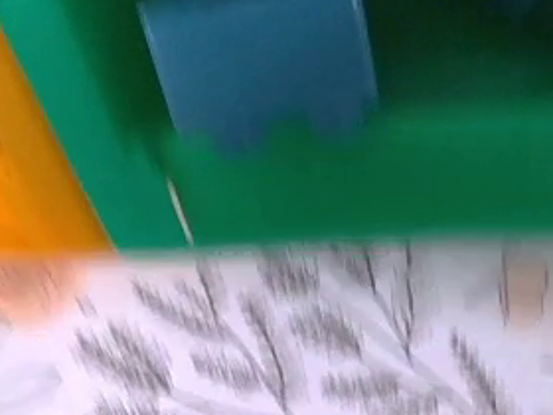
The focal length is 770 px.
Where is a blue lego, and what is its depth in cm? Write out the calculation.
Pixel: (255, 50)
Endpoints: (161, 84), (367, 39)
Span in the image = sqrt((367 - 161)**2 + (84 - 39)**2) = 211 px
True span ~ 3.2 cm
Distance = focal length * true span / span in the image = 770 * 3.2 / 211 = 11.7 cm
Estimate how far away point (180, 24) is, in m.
0.112
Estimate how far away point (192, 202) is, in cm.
13.5
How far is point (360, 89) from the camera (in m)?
0.114
